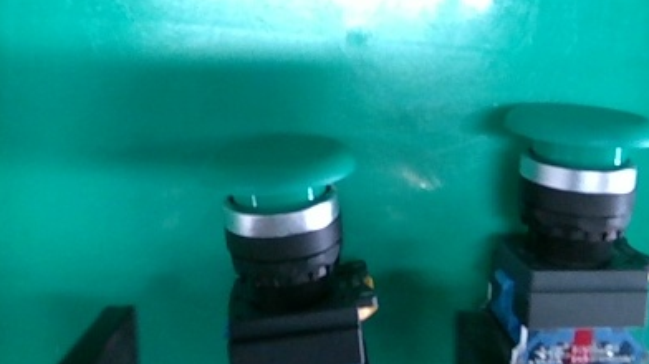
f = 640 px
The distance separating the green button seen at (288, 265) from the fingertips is 2 cm.
